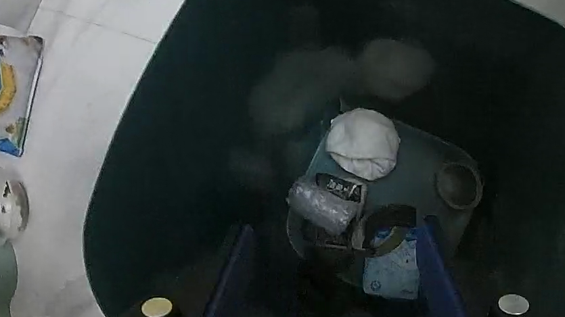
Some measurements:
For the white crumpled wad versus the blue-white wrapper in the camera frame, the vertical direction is up.
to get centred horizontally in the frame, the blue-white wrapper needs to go left.
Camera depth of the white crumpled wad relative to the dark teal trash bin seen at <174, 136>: farther.
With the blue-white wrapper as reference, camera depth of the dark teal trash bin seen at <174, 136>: closer.
